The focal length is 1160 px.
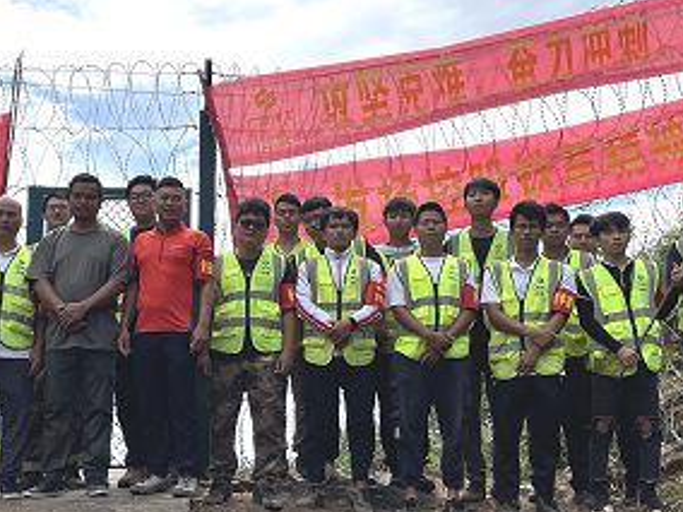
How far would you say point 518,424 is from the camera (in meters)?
6.02

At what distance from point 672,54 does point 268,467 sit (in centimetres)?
340

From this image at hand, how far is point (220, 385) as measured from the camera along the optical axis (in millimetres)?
5873

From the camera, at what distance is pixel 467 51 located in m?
7.20

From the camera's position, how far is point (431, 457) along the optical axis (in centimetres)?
769

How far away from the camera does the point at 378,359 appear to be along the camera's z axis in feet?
20.1

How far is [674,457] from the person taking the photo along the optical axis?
6.94m

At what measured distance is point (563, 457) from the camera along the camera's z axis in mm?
7657

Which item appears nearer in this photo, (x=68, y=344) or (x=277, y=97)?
(x=68, y=344)

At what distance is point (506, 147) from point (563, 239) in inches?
45.0

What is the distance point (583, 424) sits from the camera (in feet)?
20.3

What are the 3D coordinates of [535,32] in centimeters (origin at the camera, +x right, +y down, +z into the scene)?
(113, -132, 714)

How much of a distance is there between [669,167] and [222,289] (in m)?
2.72

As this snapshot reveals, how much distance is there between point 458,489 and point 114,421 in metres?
1.87

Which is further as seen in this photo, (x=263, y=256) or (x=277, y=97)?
(x=277, y=97)

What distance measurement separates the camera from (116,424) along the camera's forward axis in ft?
21.0

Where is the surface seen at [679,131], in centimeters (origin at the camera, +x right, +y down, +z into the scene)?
(189, -70, 688)

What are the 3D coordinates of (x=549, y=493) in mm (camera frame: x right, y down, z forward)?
(1028, 1192, 5892)

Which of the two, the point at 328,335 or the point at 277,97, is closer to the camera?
the point at 328,335

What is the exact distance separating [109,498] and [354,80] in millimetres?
3056

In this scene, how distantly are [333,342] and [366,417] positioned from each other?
1.55 ft
